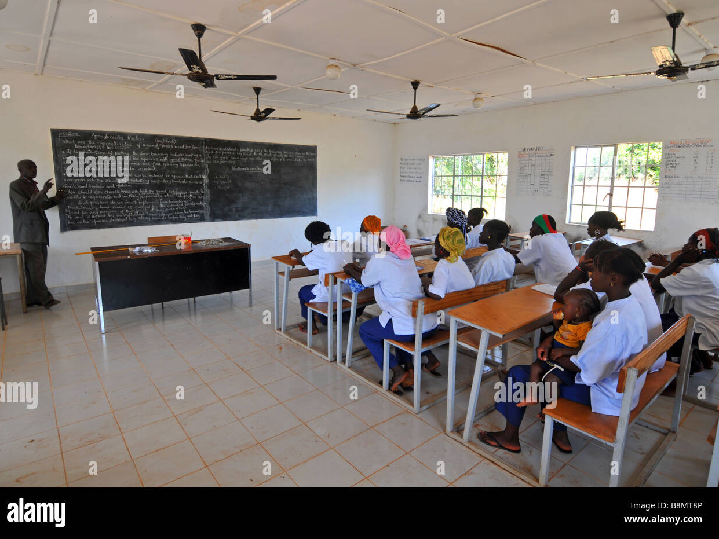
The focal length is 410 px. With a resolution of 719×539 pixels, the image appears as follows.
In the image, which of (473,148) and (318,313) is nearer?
(318,313)

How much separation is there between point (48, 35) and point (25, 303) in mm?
2872

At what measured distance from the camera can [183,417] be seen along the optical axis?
105 inches

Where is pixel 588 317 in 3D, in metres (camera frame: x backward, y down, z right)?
(-2.16, 0.25, 1.20)

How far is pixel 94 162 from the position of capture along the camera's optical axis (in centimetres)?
538

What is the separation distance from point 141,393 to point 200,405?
1.66ft

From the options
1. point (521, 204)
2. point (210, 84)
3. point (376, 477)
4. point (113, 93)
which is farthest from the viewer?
point (521, 204)

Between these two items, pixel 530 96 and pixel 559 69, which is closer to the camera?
pixel 559 69

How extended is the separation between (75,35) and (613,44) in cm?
476

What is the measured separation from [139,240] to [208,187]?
4.25ft

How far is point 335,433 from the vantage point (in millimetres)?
2506

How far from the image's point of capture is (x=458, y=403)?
9.45ft

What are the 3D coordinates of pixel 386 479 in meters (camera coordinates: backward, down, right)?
(-2.12, 1.09, 0.14)

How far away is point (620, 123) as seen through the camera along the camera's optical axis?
5.71 m

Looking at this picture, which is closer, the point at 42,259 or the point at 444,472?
the point at 444,472

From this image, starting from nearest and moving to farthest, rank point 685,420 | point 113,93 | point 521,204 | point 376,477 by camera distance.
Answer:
1. point 376,477
2. point 685,420
3. point 113,93
4. point 521,204

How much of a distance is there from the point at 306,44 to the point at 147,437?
342 cm

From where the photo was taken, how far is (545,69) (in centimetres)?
455

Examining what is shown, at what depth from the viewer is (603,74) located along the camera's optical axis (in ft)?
15.7

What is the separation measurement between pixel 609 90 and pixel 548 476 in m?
5.40

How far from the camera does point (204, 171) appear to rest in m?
6.36

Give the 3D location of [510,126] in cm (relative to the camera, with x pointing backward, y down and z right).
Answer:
(-693, -241, 253)

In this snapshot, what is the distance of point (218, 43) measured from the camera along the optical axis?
3718 mm
